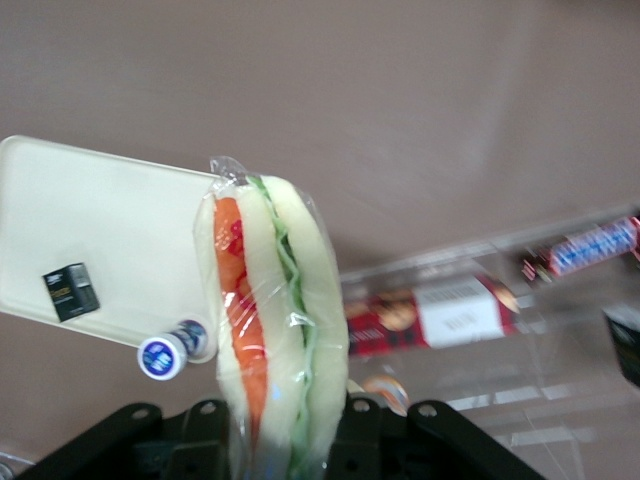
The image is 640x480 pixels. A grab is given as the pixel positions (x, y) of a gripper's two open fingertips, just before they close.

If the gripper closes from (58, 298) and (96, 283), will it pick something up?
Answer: Yes

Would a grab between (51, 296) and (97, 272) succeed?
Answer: Yes

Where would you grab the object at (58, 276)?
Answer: [[75, 258], [90, 317]]

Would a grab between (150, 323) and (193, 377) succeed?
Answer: Yes

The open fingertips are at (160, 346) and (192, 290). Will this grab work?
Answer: No

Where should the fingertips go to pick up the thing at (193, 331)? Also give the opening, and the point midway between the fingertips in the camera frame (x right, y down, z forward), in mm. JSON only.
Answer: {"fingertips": [[155, 325], [189, 374]], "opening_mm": 77, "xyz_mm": [-198, 143, 499]}

